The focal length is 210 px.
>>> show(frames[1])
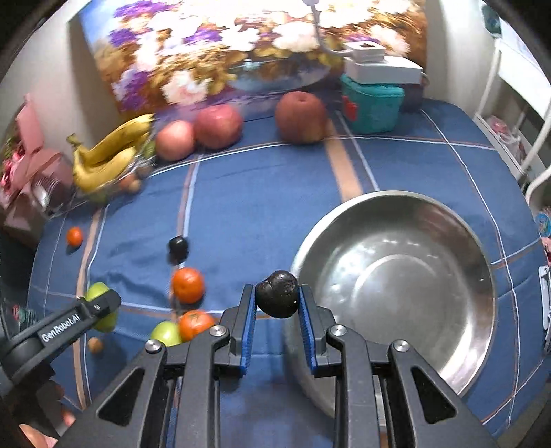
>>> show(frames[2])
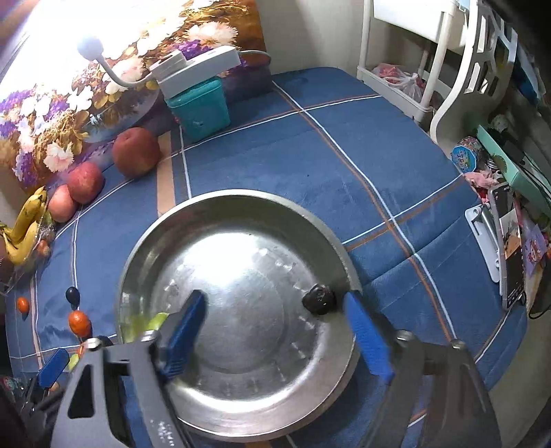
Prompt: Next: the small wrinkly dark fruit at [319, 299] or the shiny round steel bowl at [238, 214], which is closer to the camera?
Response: The nearer one is the small wrinkly dark fruit.

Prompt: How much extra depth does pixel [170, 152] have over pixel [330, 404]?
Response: 16.4 cm.

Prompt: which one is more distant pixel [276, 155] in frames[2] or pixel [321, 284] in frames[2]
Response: Pixel [276, 155] in frames[2] is more distant.

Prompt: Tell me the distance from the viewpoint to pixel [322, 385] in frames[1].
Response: Somewhere near 13.9 cm.

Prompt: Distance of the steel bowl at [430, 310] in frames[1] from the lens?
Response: It's 16.6 cm away.

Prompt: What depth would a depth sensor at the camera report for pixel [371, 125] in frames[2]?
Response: Close to 27.5 cm.

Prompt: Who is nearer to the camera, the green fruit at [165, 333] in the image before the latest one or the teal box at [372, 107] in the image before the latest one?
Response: The green fruit is closest.

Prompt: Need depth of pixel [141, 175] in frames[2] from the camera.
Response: Roughly 26.6 cm from the viewpoint.

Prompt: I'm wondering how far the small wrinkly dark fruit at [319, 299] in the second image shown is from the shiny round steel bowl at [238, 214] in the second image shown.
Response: roughly 11.3 cm

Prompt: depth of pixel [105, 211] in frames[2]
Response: Around 25.2 cm.

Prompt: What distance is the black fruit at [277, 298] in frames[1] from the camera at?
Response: Estimated at 11.2 cm.

